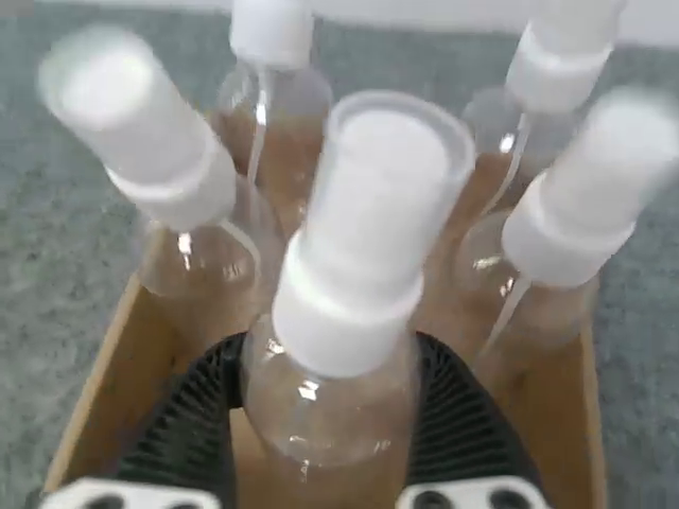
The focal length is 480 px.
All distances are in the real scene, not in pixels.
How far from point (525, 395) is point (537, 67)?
0.404 ft

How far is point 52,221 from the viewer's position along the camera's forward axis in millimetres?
238

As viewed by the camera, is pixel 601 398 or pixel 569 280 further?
pixel 601 398

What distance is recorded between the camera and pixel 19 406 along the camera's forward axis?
19.3cm

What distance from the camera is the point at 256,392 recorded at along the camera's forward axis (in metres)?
0.105

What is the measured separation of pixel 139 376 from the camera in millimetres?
176

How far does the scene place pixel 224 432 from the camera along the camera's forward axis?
0.091 meters

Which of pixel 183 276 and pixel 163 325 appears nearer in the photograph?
pixel 183 276

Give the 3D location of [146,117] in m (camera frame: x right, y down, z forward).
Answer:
(-0.036, -0.025, 0.085)

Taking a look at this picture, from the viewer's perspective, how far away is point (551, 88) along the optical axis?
134mm

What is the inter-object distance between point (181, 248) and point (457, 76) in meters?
0.240

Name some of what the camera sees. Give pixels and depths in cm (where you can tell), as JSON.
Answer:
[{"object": "box", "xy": [96, 392], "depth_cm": 14.8}, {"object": "clear bottle", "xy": [329, 424]}]

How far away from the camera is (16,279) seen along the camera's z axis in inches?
8.70

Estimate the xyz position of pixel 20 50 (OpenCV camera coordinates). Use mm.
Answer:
(-209, -131, 302)

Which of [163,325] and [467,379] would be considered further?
[163,325]

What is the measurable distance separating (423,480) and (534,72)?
0.363ft

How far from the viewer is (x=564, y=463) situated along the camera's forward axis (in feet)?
0.501

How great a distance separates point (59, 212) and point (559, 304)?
0.764 ft
